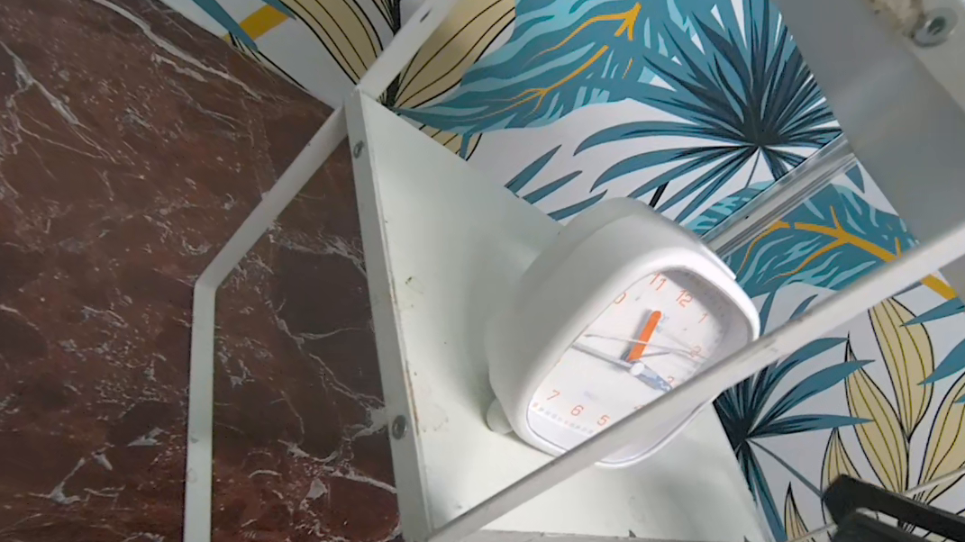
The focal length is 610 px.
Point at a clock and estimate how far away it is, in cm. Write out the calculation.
Position in the image: (629, 305)
Edges: (492, 387), (709, 250)
Size in the image = √((709 - 492)² + (387 - 250)²) = 257 px
True size ≈ 8.7 cm
Depth = focal length · true size / size in the image = 610 · 8.7 / 257 = 20.6 cm
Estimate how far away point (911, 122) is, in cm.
14.2
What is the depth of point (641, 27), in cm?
64.6
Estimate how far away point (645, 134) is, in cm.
76.5
